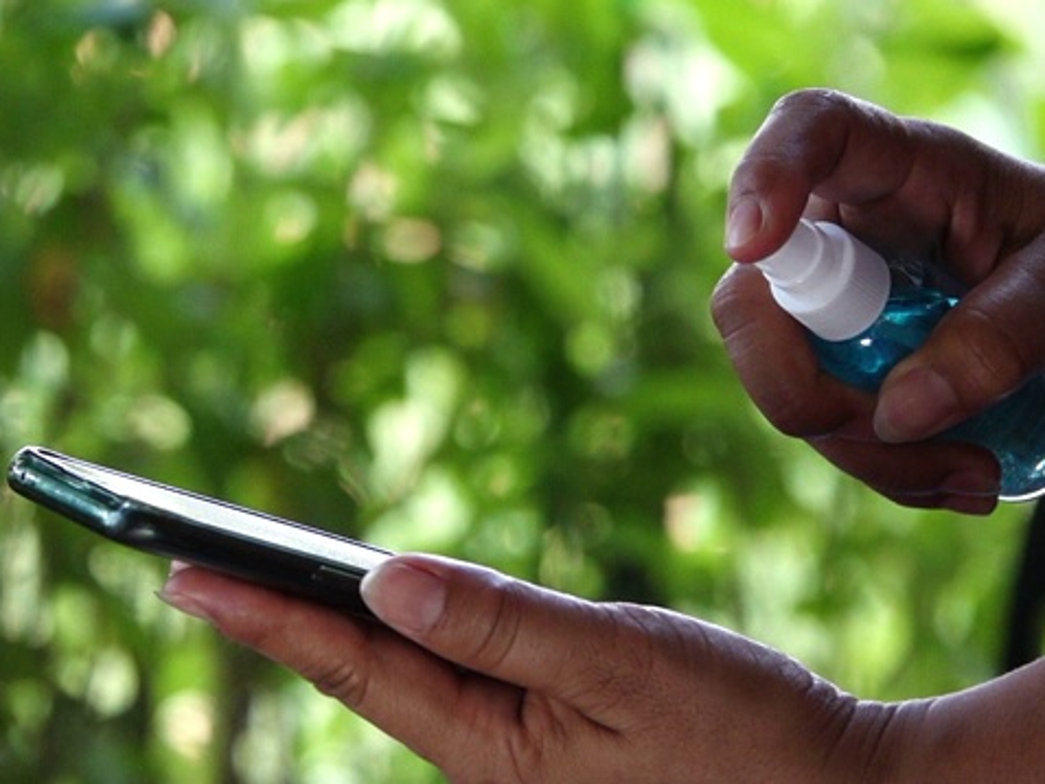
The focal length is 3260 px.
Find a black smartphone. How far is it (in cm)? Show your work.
Pixel: (196, 526)
Endpoints: (12, 469), (358, 579)
Apparent size = √((358 - 12)² + (579 - 469)²) = 363 px
Actual size ≈ 8.1 cm
Distance = focal length · actual size / apparent size = 3260 · 8.1 / 363 = 72.7 cm
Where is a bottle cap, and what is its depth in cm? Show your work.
Pixel: (829, 281)
Endpoints: (776, 250), (881, 312)
Apparent size = √((881 - 776)² + (312 - 250)²) = 122 px
Actual size ≈ 3.0 cm
Distance = focal length · actual size / apparent size = 3260 · 3.0 / 122 = 80.2 cm
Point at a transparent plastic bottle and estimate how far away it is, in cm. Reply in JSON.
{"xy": [894, 331], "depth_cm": 82.1}
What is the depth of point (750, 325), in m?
0.86
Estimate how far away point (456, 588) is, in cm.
72.1
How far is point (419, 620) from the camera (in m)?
0.72
